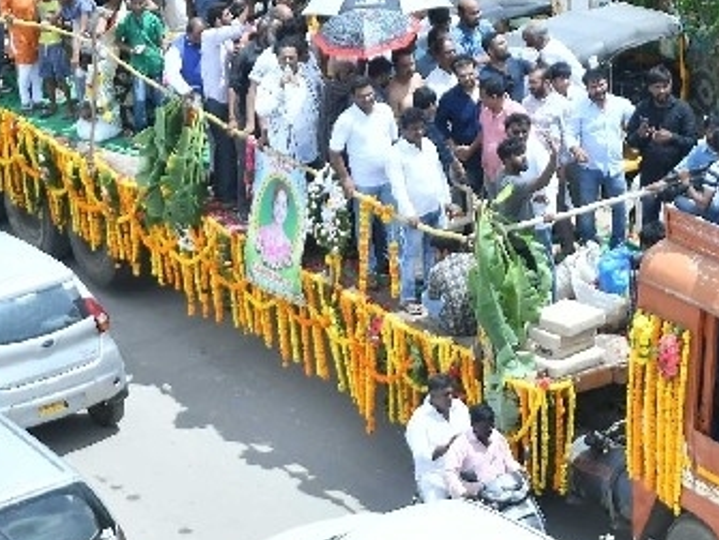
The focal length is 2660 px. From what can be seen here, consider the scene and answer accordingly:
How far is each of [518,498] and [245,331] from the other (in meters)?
4.61

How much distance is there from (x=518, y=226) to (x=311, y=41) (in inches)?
135

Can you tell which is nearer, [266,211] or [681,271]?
[681,271]

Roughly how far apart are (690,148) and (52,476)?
18.4ft

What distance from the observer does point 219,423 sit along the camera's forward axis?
20178 mm

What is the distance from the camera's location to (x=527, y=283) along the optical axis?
1763cm

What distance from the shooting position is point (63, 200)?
22.4 metres

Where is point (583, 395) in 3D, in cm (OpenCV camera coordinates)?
(148, 83, 1757)

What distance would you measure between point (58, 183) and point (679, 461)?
25.3ft

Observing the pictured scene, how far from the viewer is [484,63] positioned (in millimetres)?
20441

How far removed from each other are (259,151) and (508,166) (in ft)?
7.64

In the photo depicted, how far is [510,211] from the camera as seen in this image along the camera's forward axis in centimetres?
1864

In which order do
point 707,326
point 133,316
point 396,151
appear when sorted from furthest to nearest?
1. point 133,316
2. point 396,151
3. point 707,326

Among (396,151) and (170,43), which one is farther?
(170,43)

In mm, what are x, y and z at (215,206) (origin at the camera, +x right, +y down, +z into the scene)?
(-1121, -492, 20828)

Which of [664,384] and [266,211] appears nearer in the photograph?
[664,384]

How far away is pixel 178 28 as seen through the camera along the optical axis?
86.6ft

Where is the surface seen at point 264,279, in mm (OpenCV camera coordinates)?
(-706, 71, 19903)

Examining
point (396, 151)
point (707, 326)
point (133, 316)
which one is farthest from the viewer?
point (133, 316)

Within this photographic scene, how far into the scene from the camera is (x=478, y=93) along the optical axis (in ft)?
63.9

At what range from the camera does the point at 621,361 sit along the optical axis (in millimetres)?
17454

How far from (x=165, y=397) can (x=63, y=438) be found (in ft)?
2.97

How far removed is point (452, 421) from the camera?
1717 centimetres
